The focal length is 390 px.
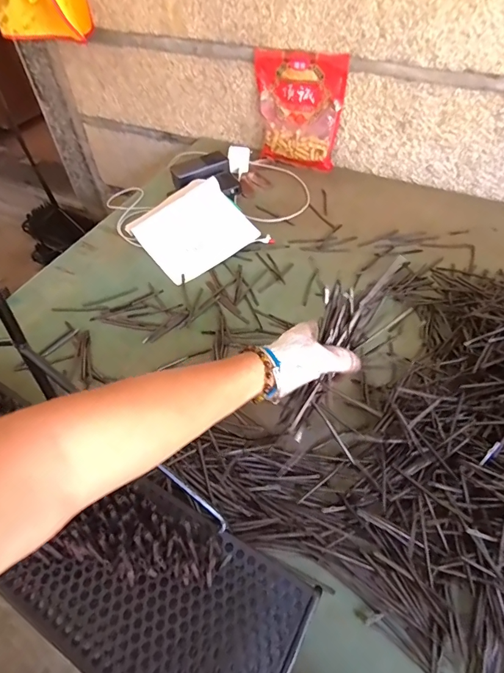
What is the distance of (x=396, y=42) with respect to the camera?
75.9cm

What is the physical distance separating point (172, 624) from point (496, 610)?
32.0 cm

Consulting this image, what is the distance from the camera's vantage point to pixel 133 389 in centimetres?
28.1

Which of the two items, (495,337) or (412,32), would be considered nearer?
(495,337)

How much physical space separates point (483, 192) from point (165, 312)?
29.42 inches

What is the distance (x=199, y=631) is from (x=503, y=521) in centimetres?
33.2

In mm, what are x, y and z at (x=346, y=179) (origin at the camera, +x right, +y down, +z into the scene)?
(226, -374, 935)

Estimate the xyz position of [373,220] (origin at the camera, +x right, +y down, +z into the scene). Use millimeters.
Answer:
(255, -244, 825)

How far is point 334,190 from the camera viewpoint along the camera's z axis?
2.976 feet

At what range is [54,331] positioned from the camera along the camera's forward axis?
2.145 feet

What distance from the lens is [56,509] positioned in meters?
0.236

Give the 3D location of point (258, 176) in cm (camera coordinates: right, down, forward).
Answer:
(1.5, -38.1, 93.4)

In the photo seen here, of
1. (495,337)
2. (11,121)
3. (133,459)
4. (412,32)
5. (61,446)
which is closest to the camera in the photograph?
(61,446)

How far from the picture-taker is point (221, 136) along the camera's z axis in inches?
42.26

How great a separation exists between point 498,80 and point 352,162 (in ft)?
1.035

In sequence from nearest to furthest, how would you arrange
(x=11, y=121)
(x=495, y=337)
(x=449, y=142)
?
(x=495, y=337), (x=449, y=142), (x=11, y=121)

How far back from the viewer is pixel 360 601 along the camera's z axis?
0.407 m

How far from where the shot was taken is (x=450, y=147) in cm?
83.6

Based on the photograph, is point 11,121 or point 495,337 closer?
point 495,337

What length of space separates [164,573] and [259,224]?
0.637 metres

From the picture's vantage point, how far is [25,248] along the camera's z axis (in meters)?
1.781

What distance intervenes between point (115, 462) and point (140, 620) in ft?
0.564

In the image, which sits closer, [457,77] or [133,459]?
[133,459]
